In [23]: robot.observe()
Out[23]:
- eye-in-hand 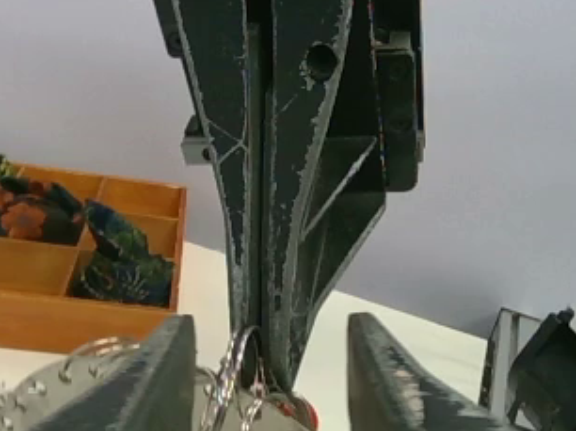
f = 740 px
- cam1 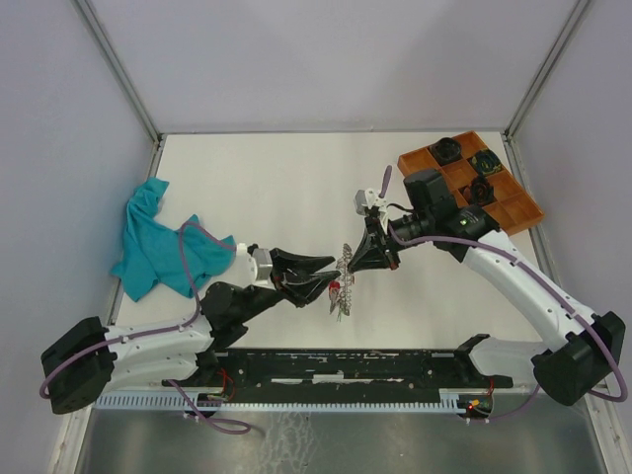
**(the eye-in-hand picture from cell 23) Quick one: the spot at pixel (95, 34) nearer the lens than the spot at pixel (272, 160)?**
no

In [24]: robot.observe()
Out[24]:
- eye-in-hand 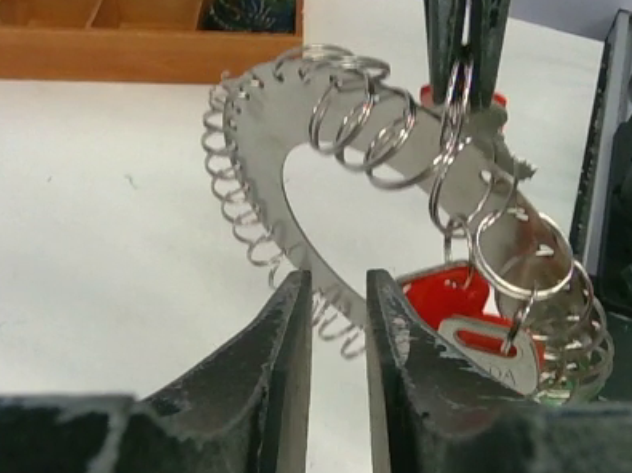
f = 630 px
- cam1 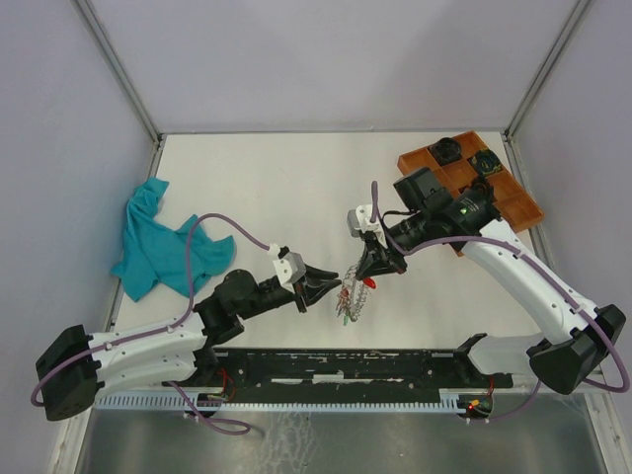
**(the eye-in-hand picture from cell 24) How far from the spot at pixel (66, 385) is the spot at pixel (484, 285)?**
distance from the spot at pixel (484, 285) to the spot at pixel (66, 385) is roughly 286 mm

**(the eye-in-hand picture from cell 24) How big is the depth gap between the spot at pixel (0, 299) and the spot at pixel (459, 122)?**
The front-to-back separation from the spot at pixel (459, 122) back to the spot at pixel (0, 299) is 256 mm.

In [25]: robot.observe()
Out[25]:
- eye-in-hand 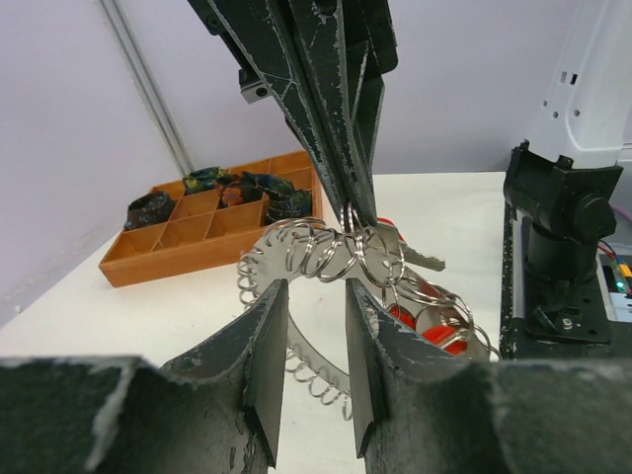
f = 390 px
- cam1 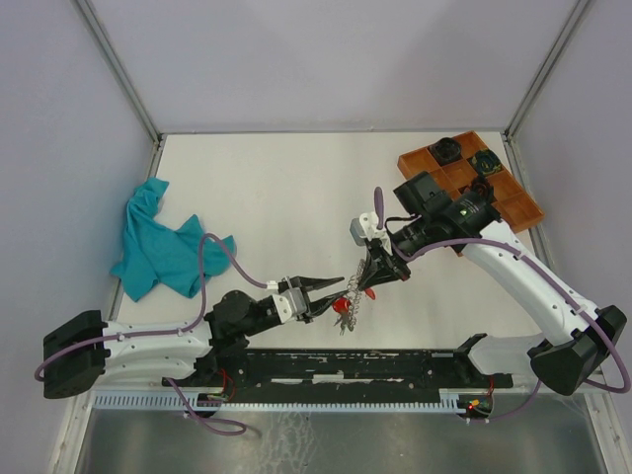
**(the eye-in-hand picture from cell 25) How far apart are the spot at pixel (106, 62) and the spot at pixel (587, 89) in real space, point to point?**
Between the spot at pixel (106, 62) and the spot at pixel (587, 89), the distance is 830 mm.

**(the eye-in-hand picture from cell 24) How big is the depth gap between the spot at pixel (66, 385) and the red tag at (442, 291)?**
The depth of the spot at pixel (66, 385) minus the depth of the red tag at (442, 291) comes out to 211 mm.

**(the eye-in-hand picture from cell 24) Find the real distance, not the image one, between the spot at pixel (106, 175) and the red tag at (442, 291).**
distance from the spot at pixel (106, 175) to the red tag at (442, 291) is roughly 372 mm

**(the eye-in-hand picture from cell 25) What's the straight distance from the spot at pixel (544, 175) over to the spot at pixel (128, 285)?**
As the crow flies, the spot at pixel (544, 175) to the spot at pixel (128, 285) is 589 mm.

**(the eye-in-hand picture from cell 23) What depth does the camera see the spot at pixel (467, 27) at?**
The distance from the camera to the spot at pixel (467, 27) is 702 mm.

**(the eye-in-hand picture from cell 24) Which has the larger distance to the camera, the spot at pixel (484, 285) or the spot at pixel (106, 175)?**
As for the spot at pixel (484, 285) and the spot at pixel (106, 175), the farther away is the spot at pixel (106, 175).

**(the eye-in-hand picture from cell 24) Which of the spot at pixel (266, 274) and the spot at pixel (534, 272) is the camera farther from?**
Ranking the spot at pixel (266, 274) and the spot at pixel (534, 272) by depth, the farther comes out as the spot at pixel (266, 274).

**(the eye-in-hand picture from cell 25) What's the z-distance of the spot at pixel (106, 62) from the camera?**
The spot at pixel (106, 62) is at a depth of 768 mm.

